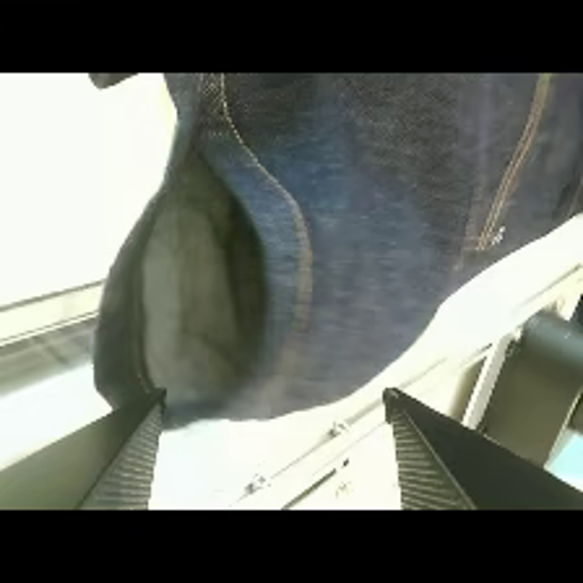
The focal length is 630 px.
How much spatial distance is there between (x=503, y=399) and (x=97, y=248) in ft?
1.464

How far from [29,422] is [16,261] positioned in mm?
61

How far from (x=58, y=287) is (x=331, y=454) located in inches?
9.11

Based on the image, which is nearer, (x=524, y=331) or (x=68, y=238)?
(x=68, y=238)

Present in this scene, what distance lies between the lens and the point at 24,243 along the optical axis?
178mm

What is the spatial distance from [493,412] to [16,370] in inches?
18.16

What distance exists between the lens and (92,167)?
0.182 m

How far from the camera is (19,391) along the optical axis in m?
0.201

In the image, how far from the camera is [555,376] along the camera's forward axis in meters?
0.504

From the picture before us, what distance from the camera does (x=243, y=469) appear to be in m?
0.325

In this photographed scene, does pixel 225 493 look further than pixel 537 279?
No

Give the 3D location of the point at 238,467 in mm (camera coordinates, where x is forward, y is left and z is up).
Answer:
(320, 17, -85)

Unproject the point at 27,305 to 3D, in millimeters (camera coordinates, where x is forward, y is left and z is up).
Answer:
(188, 74, -1)

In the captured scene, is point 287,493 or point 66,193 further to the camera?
point 287,493

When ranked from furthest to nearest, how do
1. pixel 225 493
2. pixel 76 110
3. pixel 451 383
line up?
pixel 451 383 → pixel 225 493 → pixel 76 110

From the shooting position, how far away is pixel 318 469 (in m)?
0.371

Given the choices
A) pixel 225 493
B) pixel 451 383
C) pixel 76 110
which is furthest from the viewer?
pixel 451 383

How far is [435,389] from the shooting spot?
0.462 m

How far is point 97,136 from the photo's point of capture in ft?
0.586

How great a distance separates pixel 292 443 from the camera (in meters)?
0.352

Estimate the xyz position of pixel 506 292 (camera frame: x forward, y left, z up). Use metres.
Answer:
(0.515, -0.193, 0.007)

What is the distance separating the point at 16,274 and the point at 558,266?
532 millimetres
